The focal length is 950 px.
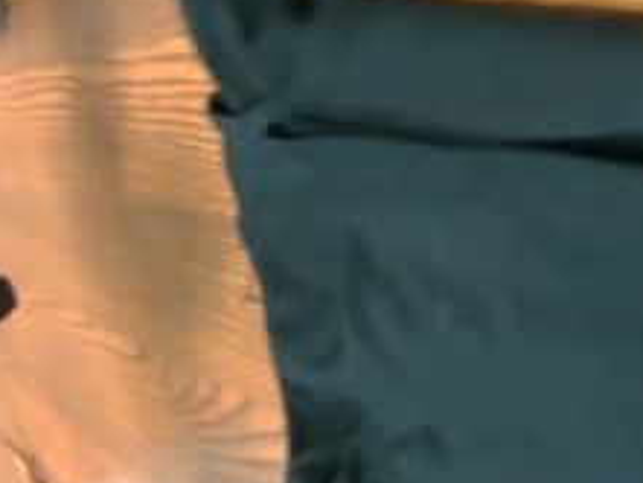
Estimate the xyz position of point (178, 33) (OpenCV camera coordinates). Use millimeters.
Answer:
(-54, -82, 381)

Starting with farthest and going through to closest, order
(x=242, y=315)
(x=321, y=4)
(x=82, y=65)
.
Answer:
(x=82, y=65) > (x=242, y=315) > (x=321, y=4)

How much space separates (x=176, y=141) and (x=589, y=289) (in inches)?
9.95

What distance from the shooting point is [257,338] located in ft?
1.368

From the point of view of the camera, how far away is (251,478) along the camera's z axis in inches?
18.95

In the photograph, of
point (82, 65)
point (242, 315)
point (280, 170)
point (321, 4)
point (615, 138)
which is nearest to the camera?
point (615, 138)

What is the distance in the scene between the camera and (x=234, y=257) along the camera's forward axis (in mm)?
410

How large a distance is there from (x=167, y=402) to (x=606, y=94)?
42.0 centimetres

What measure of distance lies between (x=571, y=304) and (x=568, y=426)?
32mm

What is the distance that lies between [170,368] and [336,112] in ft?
1.017

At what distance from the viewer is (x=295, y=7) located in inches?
10.07

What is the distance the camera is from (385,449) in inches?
11.48

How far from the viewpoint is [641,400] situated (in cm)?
19.9

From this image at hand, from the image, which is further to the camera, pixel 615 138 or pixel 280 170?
pixel 280 170

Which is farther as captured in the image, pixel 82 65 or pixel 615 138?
pixel 82 65

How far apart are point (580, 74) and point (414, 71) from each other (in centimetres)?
4.8

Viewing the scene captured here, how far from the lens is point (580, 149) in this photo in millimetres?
198

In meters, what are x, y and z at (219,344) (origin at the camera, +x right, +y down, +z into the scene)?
(-0.046, 0.049, 0.457)

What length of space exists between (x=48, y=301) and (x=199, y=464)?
0.235 m

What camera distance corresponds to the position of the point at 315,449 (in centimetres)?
32.3

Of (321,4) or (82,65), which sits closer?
(321,4)

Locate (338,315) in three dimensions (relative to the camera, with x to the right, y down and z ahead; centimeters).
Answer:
(0.7, 2.3, 29.9)

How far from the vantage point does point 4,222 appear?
30.21 inches
